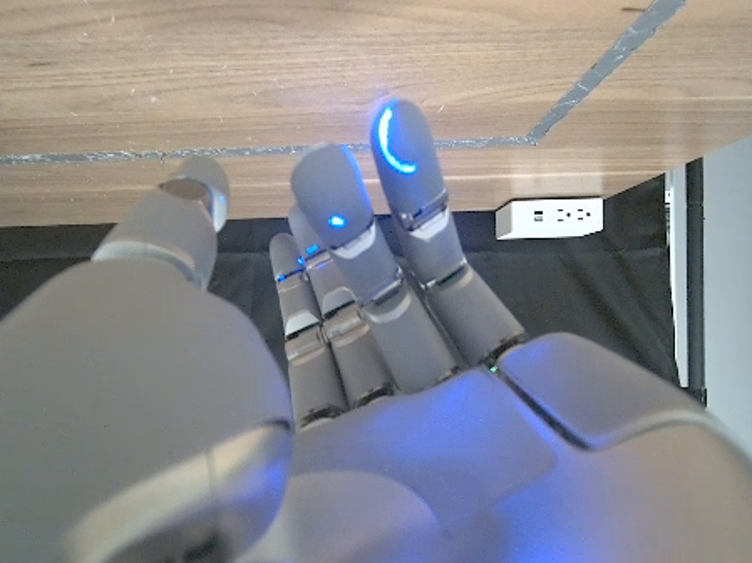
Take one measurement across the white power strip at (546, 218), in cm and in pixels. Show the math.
True span ≈ 15.2 cm
Edge pixels: (496, 220), (601, 216)
Apparent span = √((601 - 496)² + (220 - 216)²) = 105 px
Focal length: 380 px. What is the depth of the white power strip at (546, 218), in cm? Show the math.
Distance from the camera = focal length × true span / apparent span = 380 × 15.2 / 105 = 55.0 cm
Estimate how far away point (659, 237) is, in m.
0.571
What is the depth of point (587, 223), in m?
0.572
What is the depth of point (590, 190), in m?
0.523
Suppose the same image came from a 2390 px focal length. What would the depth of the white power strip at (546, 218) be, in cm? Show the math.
Distance from the camera = focal length × true span / apparent span = 2390 × 15.2 / 105 = 346.0 cm
